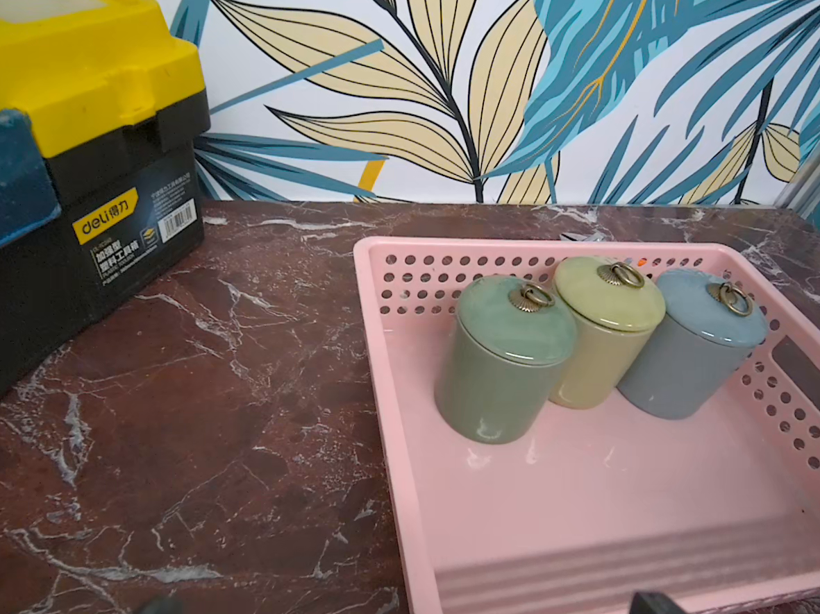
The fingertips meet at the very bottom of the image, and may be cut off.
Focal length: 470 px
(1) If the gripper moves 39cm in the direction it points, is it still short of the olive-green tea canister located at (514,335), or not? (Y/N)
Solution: N.
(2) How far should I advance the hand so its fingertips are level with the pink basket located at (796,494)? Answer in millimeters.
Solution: 203mm.
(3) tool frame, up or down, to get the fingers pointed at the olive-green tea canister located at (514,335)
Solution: Down.
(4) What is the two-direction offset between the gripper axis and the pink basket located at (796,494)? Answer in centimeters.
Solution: 29.4cm right and 16.0cm down.
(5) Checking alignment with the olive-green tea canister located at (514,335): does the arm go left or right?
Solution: Right.
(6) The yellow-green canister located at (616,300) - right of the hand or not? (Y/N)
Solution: Y.
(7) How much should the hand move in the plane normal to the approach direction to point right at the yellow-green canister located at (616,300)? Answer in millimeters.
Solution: 144mm right and 28mm down.
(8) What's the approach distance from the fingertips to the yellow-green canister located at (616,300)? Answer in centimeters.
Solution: 23.5cm.
